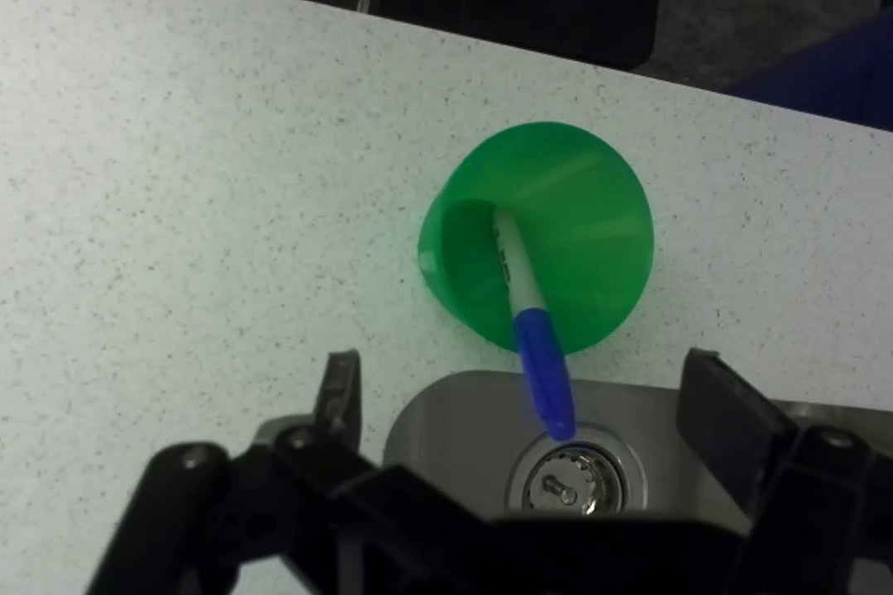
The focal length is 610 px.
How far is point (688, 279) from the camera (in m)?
0.302
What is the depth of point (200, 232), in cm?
25.1
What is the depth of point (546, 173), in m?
0.235
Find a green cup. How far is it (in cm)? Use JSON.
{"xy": [546, 172], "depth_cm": 23.3}
